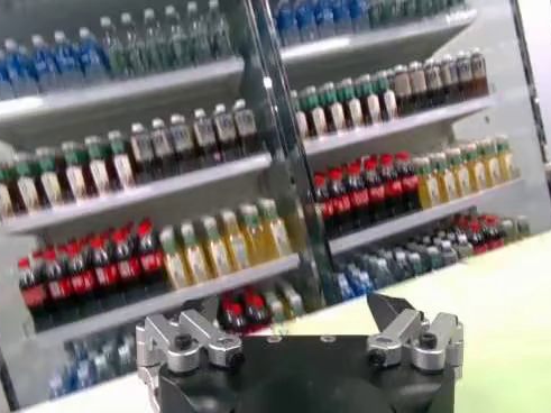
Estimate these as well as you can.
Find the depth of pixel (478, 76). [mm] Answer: around 1494 mm
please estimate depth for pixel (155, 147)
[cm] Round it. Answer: around 122 cm
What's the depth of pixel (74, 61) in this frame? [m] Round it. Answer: around 1.19 m
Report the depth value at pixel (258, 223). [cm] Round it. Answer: around 128 cm
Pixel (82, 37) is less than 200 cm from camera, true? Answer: yes
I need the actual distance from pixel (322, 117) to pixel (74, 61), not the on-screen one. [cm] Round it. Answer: around 85 cm
